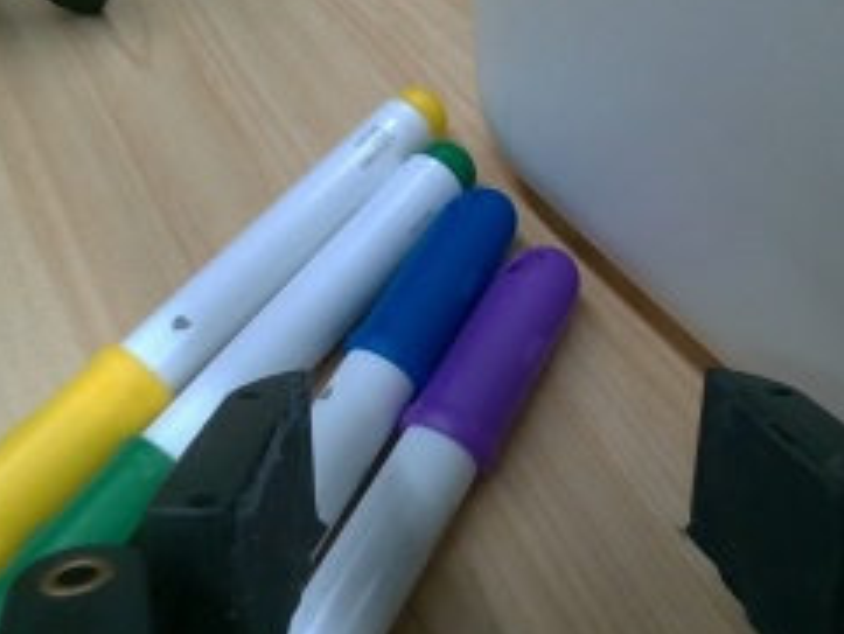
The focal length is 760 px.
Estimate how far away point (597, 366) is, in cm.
15.0
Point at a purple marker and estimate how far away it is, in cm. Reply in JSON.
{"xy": [460, 418], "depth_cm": 12.8}
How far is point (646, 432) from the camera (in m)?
0.142
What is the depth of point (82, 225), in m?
0.173
